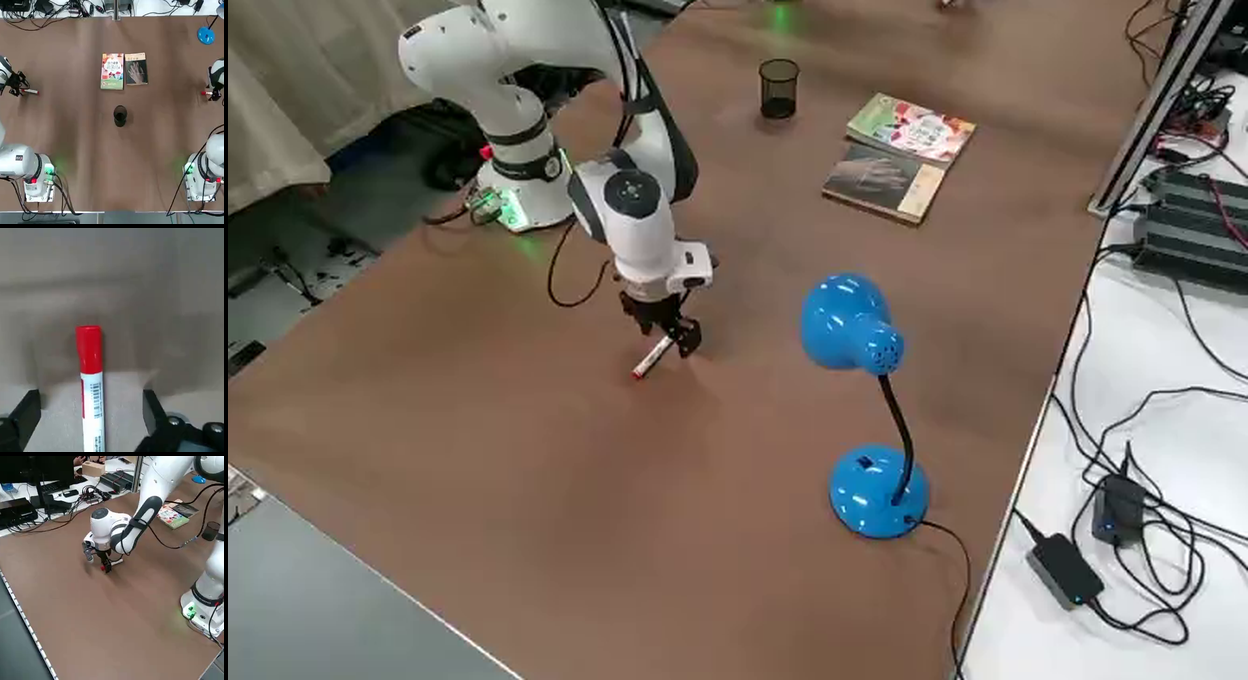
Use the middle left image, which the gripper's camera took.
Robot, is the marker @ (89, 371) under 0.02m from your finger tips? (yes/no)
No
